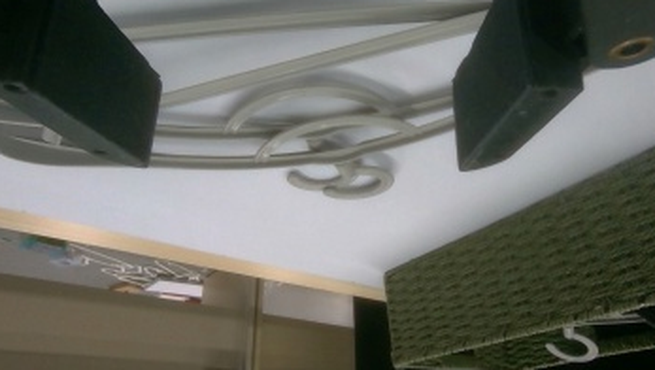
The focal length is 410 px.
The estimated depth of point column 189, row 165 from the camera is 31.9 centimetres.
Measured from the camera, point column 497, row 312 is 41.4 centimetres away.
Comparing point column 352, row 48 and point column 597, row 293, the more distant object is point column 597, row 293.
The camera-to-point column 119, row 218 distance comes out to 40.9 centimetres.
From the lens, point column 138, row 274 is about 220.0 centimetres away.
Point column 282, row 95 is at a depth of 27.1 centimetres.
